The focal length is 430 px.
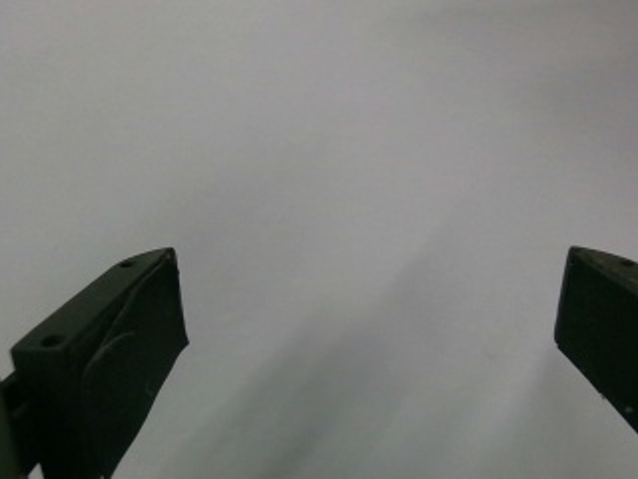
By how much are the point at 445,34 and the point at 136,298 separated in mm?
217

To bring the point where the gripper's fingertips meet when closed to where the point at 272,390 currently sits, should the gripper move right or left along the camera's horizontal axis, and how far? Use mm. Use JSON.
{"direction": "left", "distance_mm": 27}

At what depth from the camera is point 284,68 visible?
0.218 metres

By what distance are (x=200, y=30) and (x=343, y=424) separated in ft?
0.694

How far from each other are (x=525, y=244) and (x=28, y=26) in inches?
10.89

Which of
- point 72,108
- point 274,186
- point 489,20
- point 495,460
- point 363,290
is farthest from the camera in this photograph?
point 489,20

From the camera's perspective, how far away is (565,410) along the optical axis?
0.436ft

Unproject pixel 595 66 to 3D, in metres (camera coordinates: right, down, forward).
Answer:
(0.138, -0.086, 0.212)

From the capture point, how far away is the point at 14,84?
216mm

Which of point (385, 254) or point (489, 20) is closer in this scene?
point (385, 254)

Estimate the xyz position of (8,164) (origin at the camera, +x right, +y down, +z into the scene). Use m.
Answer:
(-0.136, -0.033, 0.191)

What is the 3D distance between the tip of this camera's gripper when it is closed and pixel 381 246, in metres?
0.053

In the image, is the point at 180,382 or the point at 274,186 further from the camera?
the point at 274,186

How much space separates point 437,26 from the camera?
0.763ft

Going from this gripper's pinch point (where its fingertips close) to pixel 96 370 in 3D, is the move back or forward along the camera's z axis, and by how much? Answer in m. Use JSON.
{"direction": "back", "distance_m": 0.047}

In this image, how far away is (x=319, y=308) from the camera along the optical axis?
0.504ft

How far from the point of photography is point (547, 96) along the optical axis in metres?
0.202

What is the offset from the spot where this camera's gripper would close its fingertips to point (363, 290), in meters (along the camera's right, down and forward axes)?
(0.004, 0.011, 0.043)

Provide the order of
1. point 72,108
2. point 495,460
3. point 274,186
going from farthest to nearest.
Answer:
point 72,108 → point 274,186 → point 495,460

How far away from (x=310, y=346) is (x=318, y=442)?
0.098 feet

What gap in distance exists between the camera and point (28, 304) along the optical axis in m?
0.158

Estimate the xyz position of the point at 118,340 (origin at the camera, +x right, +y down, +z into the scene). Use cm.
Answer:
(-3.3, 1.7, 7.1)

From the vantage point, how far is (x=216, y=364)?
0.474 feet

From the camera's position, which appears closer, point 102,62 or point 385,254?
point 385,254

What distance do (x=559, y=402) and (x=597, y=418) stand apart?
0.038ft

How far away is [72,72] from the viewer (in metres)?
0.220

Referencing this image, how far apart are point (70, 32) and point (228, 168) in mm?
136
